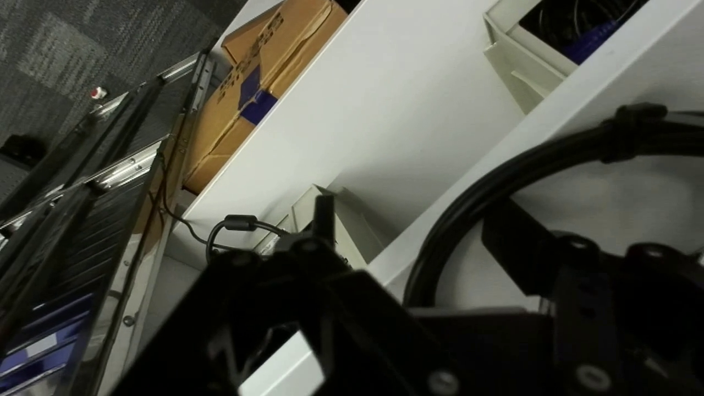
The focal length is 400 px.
What distance separates the dark wrap seen at x=626, y=132 from the flat white shelf seen at x=632, y=204, in inches? Format: JSON Answer: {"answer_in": 2.2}
Which is further off, the dark wrap seen at x=626, y=132 or the flat white shelf seen at x=632, y=204? Format: JSON Answer: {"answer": "flat white shelf"}
distance from camera to the point at x=134, y=211, in inches? Format: JSON Answer: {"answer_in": 20.5}
Give me the range from the camera to the point at x=57, y=75. Use inches. Format: JSON Answer: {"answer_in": 49.0}
closer to camera: the point at x=425, y=128 or the point at x=614, y=89? Format: JSON Answer: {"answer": "point at x=614, y=89"}
Find the difference in distance from the camera, the point at x=379, y=109 versus the point at x=117, y=349. Use inches. Format: JSON Answer: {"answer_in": 6.2}
How far into the scene is the point at x=93, y=197, counting from the camera, in inches? Format: JSON Answer: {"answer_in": 25.1}
